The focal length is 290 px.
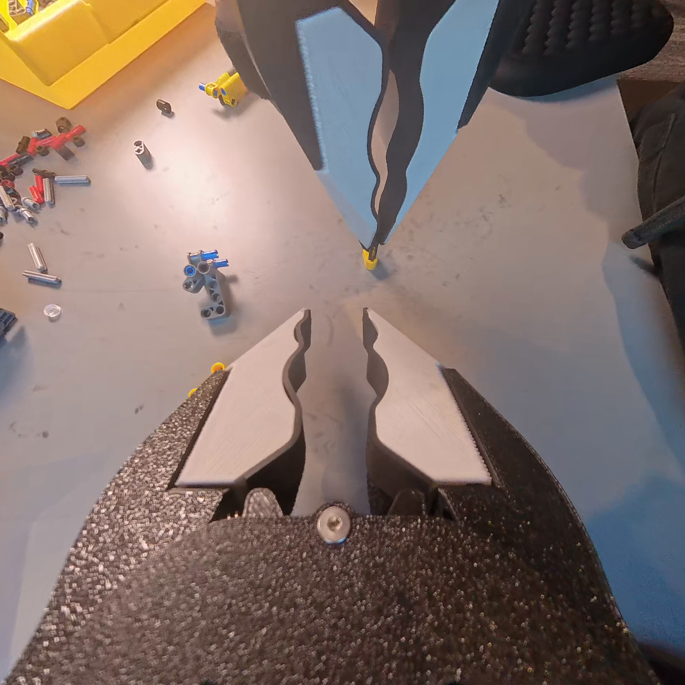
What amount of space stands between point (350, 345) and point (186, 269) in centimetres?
10.5

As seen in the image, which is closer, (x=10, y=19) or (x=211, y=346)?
(x=211, y=346)

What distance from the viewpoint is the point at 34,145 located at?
22.6 cm

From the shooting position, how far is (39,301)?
186 mm

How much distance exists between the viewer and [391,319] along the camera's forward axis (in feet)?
0.591

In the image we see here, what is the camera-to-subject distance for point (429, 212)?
206 millimetres

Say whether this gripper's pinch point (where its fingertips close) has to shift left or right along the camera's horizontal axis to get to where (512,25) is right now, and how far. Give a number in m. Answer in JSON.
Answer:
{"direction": "right", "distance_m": 0.055}

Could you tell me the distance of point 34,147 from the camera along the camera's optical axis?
22.6 cm

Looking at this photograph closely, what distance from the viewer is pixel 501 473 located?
0.065 m

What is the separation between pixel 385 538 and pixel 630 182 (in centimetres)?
30.2

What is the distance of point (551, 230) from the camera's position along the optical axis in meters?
0.199

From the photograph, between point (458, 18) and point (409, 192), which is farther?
point (409, 192)

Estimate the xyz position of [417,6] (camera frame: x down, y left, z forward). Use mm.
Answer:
(-104, -23, 89)

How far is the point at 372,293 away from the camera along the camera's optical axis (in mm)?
186

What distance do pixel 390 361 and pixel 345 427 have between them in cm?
7.3

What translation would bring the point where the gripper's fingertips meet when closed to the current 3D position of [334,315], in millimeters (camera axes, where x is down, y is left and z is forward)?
(-2, 5, 28)

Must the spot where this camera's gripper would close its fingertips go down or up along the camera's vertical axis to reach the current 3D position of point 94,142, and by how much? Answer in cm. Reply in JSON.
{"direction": "up", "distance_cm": 14.8}

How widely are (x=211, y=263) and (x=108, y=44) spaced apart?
0.239 meters

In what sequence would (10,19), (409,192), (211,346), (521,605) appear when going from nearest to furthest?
1. (521,605)
2. (409,192)
3. (211,346)
4. (10,19)

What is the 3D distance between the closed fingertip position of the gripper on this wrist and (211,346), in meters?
0.085

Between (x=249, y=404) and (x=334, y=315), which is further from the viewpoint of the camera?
(x=334, y=315)

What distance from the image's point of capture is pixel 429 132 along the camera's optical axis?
0.374ft

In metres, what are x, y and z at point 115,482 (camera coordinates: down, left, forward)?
(0.032, 0.051, 0.065)

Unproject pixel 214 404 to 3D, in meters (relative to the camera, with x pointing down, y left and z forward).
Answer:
(0.018, 0.037, 0.082)

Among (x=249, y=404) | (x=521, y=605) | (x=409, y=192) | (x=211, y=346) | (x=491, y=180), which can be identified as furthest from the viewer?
(x=491, y=180)

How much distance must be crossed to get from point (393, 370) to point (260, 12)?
103 mm

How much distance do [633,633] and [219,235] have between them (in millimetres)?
307
